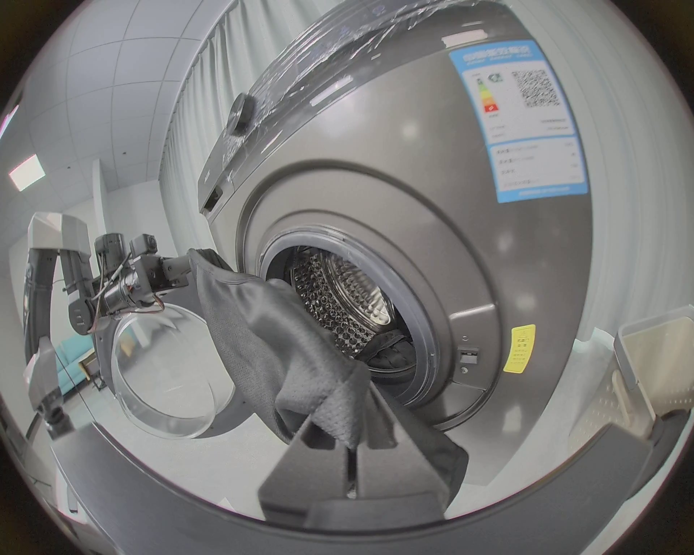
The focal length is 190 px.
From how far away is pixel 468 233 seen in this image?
0.117 metres

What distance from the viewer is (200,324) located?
314 millimetres

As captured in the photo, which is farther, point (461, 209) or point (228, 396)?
point (228, 396)

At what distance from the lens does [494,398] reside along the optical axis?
0.147 m

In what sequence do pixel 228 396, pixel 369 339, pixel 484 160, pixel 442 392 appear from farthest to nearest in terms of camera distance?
pixel 369 339, pixel 228 396, pixel 442 392, pixel 484 160

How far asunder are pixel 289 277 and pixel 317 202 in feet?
0.760

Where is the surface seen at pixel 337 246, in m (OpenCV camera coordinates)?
(-0.011, -0.032, 0.190)

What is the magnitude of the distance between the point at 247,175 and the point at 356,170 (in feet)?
0.554

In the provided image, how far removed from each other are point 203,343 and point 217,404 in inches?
6.22

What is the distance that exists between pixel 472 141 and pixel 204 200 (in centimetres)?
45.6

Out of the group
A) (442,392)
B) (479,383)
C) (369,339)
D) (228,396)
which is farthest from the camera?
(369,339)

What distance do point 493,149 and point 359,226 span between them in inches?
4.96

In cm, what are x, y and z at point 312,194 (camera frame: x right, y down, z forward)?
(-3.7, -8.9, 19.1)

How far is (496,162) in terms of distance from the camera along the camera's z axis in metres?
0.087

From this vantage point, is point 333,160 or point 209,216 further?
point 209,216

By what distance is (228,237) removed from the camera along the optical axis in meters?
0.328

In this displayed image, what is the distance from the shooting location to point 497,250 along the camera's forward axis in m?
0.109

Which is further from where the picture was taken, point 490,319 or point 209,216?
point 209,216

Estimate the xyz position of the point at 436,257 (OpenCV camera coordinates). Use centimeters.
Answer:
(7.2, -1.6, 14.4)

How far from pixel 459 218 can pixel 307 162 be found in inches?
5.75

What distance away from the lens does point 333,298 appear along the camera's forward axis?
62.6cm

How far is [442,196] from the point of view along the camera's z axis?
11.7cm

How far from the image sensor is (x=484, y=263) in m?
0.118
